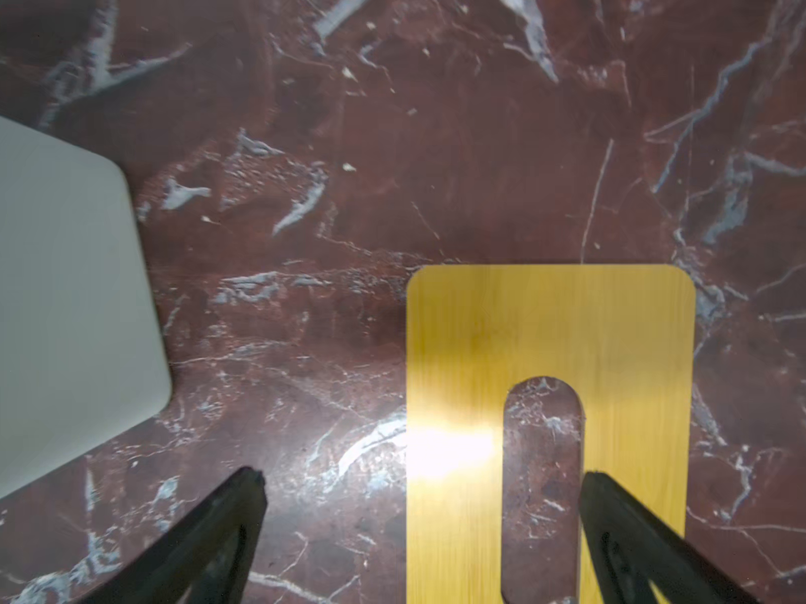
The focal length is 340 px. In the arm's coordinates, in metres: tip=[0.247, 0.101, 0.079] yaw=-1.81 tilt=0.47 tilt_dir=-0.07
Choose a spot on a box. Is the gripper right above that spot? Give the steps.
Box: pixel (20, 287)
Where the gripper would land: (432, 411)
Offset right in the image ≈ -0.144 m
Offset up in the image ≈ 0.053 m
Image right, in the arm's axes = (cos(yaw), sin(yaw)) = (cos(-1.81), sin(-1.81)) = (-0.237, -0.972)
Image up, in the arm's axes = (-sin(yaw), cos(yaw)) = (0.972, -0.237)
Move = offset right * image right + offset up * image up = -0.144 * (-0.237, -0.972) + 0.053 * (0.972, -0.237) = (0.086, 0.127) m
Goal = tip + move = (0.247, 0.101) + (0.086, 0.127) = (0.333, 0.228) m
Length of the move = sqrt(0.086^2 + 0.127^2) = 0.153 m
Lined up (within 0.02 m)? 0.153 >= 0.02, so no
